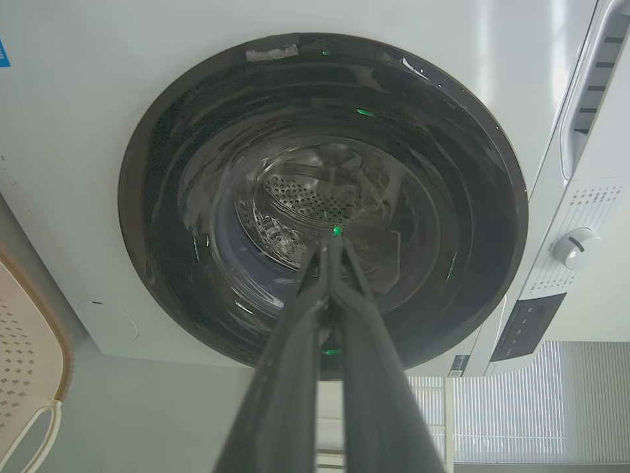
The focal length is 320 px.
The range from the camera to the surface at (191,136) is 35 cm.
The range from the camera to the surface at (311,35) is 28 cm.
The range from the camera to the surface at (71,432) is 61 cm.
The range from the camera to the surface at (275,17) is 29 cm.
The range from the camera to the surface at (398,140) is 33 cm.
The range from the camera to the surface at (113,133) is 39 cm.
